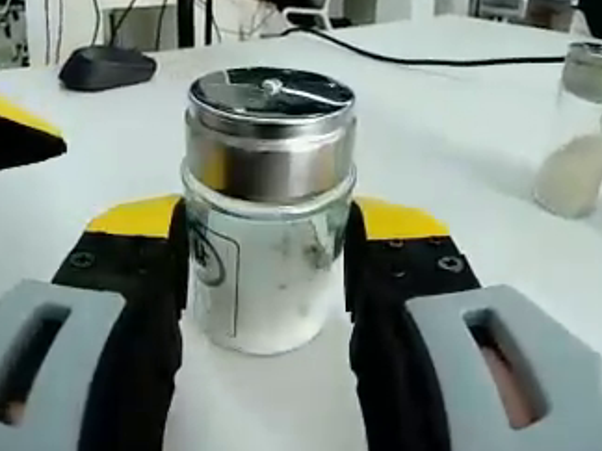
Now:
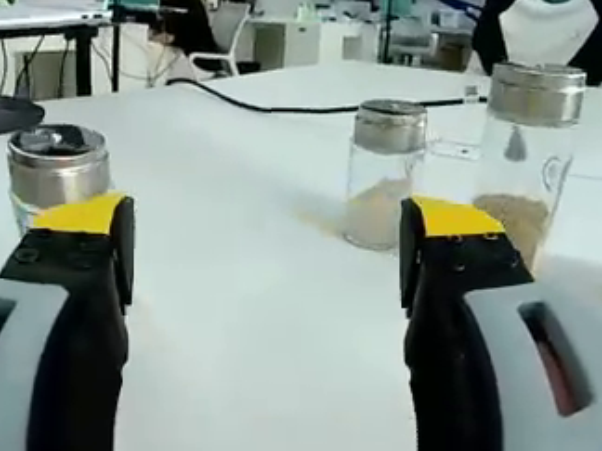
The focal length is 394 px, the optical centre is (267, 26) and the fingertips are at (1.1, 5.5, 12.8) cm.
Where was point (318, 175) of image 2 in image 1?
[480, 132]
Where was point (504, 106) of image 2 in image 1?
out of view
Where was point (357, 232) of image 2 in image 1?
[550, 196]
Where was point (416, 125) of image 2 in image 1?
out of view
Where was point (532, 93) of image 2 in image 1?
out of view
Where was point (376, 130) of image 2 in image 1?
[589, 74]
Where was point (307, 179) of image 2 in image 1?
[470, 135]
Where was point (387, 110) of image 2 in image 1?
[598, 51]
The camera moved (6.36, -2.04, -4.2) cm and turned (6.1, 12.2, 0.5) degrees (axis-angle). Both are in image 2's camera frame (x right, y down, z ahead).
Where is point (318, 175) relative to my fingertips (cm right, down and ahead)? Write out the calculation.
Same point in image 1: (480, 132)
Lens distortion: too large to triangulate
Depth ≈ 32.8 cm
Right of the camera ≈ 4.5 cm
Down from the camera ≈ 13.2 cm
Offset = (right, down, depth) - fingertips = (4.5, 13.2, 32.8) - (1.1, 5.5, 12.8) = (3.4, 7.7, 20.0) cm
Would closing now pinch that exact spot? no
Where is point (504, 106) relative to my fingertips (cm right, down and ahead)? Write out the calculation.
Same point in image 1: out of view, so can't triangulate
Depth ≈ 16.1 cm
Right of the camera ≈ 11.3 cm
Down from the camera ≈ 3.9 cm
Offset = (right, down, depth) - fingertips = (11.3, 3.9, 16.1) - (1.1, 5.5, 12.8) = (10.2, -1.6, 3.3) cm
Would closing now pinch that exact spot? no
